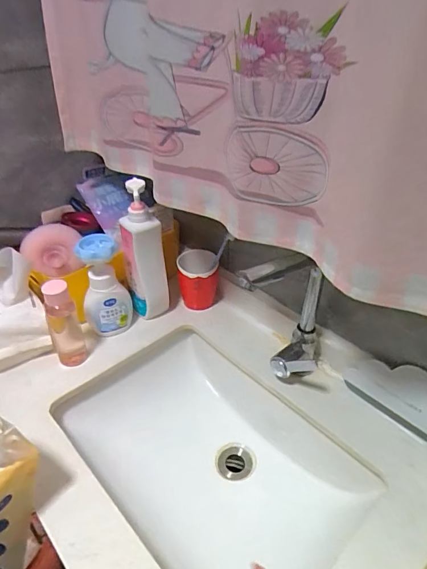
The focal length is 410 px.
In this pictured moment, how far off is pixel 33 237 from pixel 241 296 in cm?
42.0

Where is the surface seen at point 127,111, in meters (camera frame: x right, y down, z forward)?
(-0.134, -0.272, 0.637)

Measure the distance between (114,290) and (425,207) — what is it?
52.3 centimetres

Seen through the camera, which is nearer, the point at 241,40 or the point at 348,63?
the point at 348,63

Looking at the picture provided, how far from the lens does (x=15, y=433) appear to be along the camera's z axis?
0.469 meters

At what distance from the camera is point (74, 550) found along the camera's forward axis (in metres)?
0.471

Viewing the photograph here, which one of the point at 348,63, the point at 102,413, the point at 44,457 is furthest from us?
the point at 102,413

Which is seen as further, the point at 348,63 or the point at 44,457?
the point at 44,457

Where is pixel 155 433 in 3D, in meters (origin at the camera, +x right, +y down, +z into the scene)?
(-0.106, 0.275, 0.746)

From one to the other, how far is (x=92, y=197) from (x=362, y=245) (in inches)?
25.48

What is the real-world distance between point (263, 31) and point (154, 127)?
0.682 feet

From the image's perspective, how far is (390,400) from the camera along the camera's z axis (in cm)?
62.3

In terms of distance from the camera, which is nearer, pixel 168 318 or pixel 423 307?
pixel 423 307

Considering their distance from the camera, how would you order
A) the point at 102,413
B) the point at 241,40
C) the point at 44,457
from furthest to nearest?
the point at 102,413
the point at 44,457
the point at 241,40

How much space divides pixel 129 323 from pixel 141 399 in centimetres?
14.4

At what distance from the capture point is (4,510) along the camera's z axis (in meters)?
0.495

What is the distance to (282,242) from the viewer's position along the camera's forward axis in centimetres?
49.4

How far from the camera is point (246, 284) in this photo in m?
0.482

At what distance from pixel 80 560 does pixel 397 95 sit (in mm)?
569

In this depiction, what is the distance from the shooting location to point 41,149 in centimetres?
79.9

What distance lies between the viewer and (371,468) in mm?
584

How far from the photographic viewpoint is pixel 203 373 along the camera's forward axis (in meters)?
0.778

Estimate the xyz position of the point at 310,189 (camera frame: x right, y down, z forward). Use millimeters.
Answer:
(106, -104, 446)
